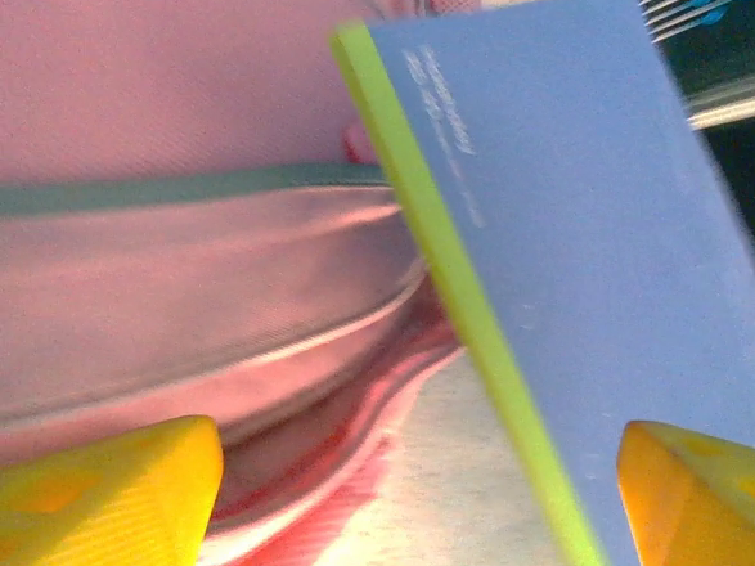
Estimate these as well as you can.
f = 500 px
[request] Gust hitting the student bag seen at 193,277 on its centre-facing side: would it move left or right in the photo?
[reply] left
[request] For a narrow frame that holds only half the photo, left or right, which half should go in so the notebook seen at 605,212 is included?
[reply] right
